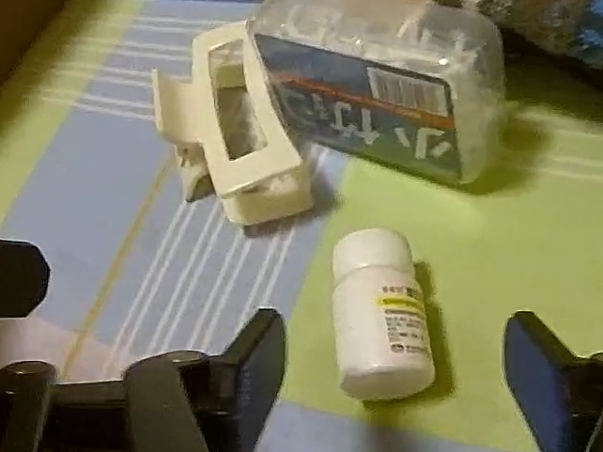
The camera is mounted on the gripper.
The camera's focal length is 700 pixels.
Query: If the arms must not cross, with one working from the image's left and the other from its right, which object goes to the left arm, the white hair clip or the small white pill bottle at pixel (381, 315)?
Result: The white hair clip.
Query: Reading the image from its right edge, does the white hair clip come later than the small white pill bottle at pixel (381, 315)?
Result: Yes.
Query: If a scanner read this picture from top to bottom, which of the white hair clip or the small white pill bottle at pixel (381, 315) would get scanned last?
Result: The small white pill bottle.
